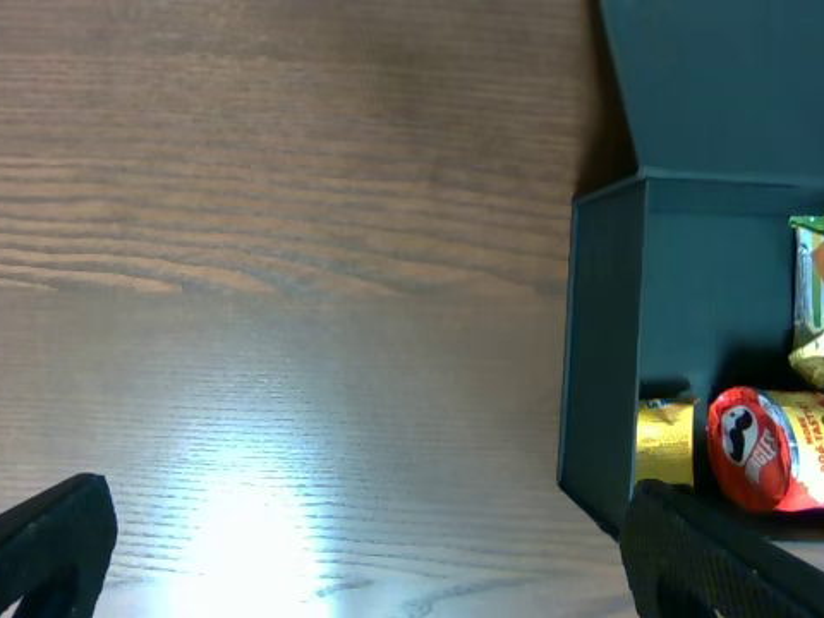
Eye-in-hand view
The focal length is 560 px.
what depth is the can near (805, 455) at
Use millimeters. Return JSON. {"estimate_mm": 285}
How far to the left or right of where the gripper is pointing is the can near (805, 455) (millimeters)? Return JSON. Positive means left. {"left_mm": -229}
